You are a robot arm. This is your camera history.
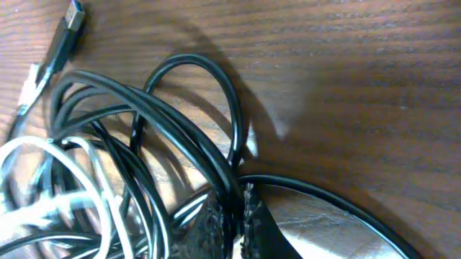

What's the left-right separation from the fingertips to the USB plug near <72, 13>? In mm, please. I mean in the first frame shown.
84 millimetres left

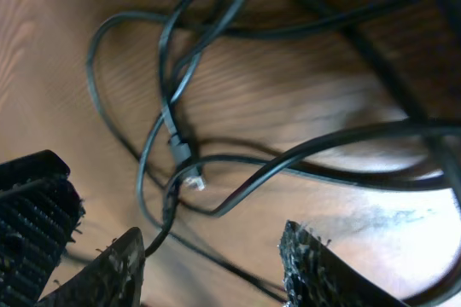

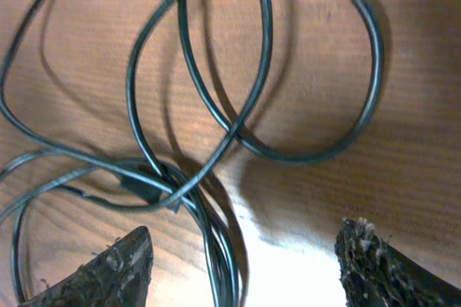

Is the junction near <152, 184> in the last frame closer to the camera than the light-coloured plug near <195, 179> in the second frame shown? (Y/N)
Y

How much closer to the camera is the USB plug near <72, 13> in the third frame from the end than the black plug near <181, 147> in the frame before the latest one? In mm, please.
44 millimetres

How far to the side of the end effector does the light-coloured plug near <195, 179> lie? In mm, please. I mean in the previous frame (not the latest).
8 millimetres left

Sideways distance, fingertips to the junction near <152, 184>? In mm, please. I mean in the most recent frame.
49 millimetres left

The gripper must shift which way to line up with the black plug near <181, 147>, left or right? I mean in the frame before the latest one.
left

